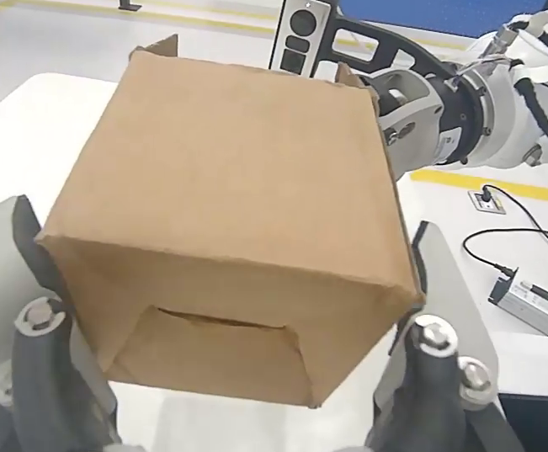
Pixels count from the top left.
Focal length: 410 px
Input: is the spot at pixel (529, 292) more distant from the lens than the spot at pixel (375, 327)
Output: Yes.
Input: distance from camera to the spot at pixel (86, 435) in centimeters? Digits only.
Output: 7
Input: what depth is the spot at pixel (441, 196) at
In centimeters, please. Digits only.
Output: 167
